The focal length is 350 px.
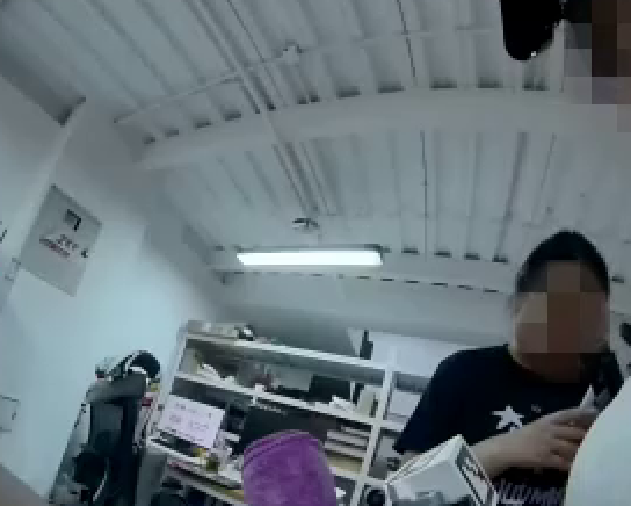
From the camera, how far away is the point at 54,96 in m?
2.19

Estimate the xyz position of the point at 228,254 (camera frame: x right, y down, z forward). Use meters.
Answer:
(-0.973, -0.011, 4.082)

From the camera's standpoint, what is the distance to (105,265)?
2334 millimetres

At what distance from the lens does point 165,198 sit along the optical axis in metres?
3.25

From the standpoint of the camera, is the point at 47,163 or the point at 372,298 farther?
the point at 372,298

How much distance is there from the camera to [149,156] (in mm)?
2684

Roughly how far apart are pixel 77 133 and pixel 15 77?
0.62m

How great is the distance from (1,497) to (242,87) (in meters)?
2.45

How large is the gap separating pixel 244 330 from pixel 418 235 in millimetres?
1780

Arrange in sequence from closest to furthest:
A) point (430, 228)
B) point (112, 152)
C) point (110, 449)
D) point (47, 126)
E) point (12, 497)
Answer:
1. point (12, 497)
2. point (110, 449)
3. point (47, 126)
4. point (112, 152)
5. point (430, 228)

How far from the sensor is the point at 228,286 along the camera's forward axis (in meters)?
4.30

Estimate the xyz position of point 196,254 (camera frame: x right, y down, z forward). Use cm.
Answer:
(-126.3, -2.8, 376.6)

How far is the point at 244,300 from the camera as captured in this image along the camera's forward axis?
4.16 m

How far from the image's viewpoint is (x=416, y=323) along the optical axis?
372.9cm

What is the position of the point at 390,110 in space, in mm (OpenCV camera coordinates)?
(440, -788, 2131)

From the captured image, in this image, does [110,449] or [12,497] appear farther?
[110,449]

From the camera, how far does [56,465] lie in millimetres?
1665

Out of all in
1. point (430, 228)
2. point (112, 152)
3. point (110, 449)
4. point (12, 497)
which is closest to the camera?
point (12, 497)

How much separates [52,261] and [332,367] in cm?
247.5

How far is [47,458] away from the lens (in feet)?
5.27

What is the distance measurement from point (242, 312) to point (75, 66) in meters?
3.10

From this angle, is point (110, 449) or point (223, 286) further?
point (223, 286)

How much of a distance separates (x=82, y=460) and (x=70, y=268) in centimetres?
138.0
